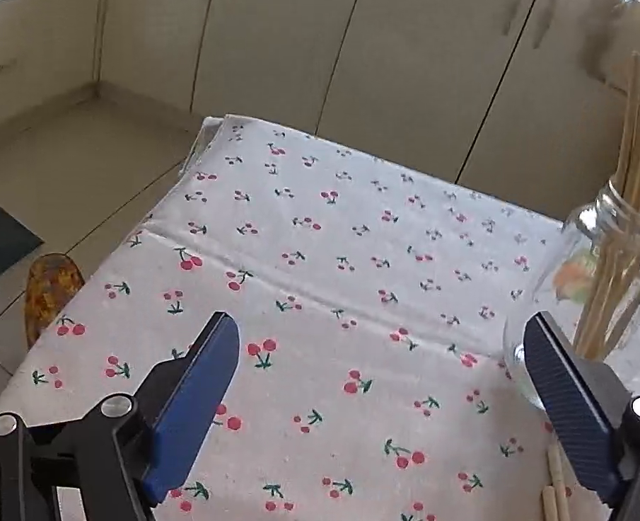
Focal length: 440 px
Input: Tell me how far into the scene the cherry-print tablecloth at (353, 279) sits, measured from the camera.
A: 16.7 cm B: 40.8 cm C: 26.1 cm D: 10.7 cm
Output: C: 26.1 cm
Input: Using depth, how far is the point at (317, 293) from the cherry-print tablecloth at (353, 279)?
A: 2.8 cm B: 5.4 cm C: 0.7 cm D: 1.4 cm
Output: A: 2.8 cm
Input: camera to the point at (559, 170) distance pls
A: 45.5 cm B: 22.7 cm C: 183.0 cm D: 91.2 cm
Output: D: 91.2 cm
Input: How far is the point at (221, 241) from me, looking through this camera?
A: 9.1 cm B: 42.4 cm C: 15.2 cm D: 25.4 cm
Output: D: 25.4 cm
Input: Work out which of the point at (438, 238) and the point at (305, 515) is closer to the camera.
A: the point at (438, 238) B: the point at (305, 515)
Output: B: the point at (305, 515)
Input: Estimate the depth separation of the point at (317, 293) relative to the point at (442, 401).
A: 2.3 cm B: 3.9 cm
Output: B: 3.9 cm
Input: How far is it from the point at (559, 170) over to the point at (221, 241)?
A: 93.0 cm B: 158.7 cm C: 54.4 cm
Output: A: 93.0 cm
Input: Estimate how far from the lens the point at (423, 112) is.
A: 293.4 cm B: 167.4 cm C: 95.5 cm D: 54.5 cm
Output: C: 95.5 cm
